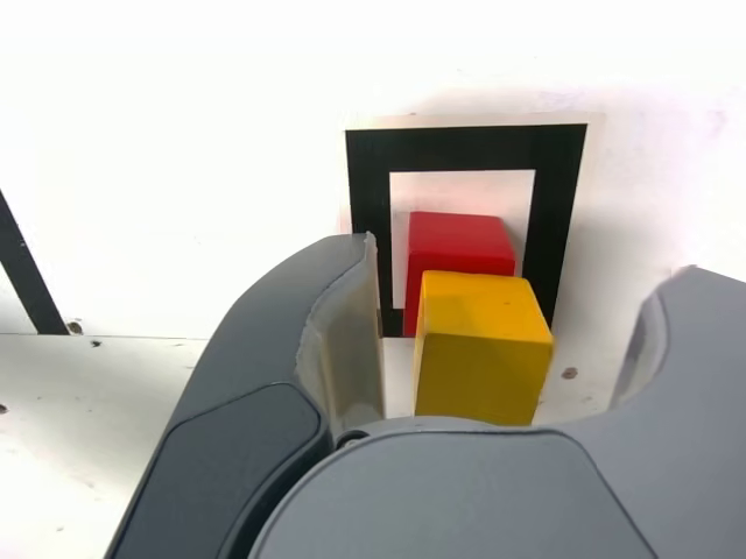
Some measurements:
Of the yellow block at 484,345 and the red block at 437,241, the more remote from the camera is the red block.
